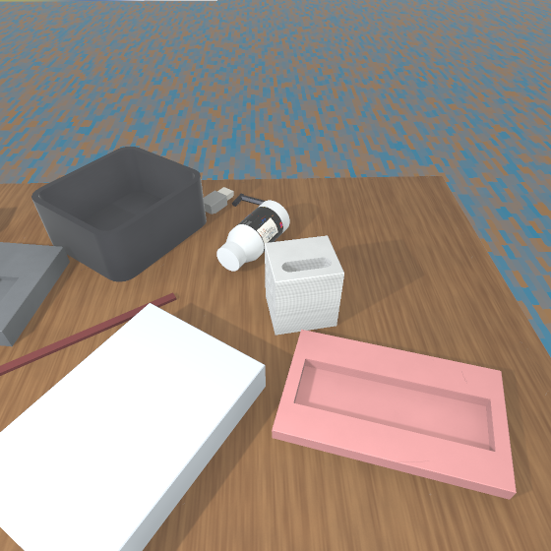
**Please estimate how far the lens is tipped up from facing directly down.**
47 degrees

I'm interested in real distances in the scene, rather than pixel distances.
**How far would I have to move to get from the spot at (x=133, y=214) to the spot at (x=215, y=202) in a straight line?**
11 centimeters

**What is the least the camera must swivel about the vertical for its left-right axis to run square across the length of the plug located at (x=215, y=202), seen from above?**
36 degrees

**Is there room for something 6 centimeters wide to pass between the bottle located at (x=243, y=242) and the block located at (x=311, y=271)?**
no

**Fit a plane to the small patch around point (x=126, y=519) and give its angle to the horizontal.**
0 degrees

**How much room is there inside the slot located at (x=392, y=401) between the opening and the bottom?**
1 centimeter

